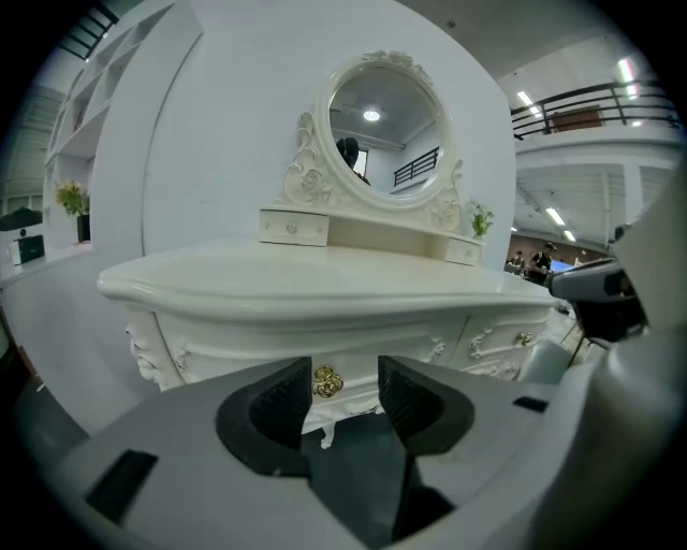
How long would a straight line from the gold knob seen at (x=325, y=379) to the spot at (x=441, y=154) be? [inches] About 31.5 inches
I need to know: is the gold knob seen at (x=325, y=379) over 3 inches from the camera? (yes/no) Yes
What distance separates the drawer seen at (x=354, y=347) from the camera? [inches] About 5.9 inches
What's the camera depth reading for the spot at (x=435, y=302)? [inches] About 5.7 inches
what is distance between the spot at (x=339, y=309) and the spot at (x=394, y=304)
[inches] About 1.8 inches
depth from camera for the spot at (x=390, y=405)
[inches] About 3.0 inches
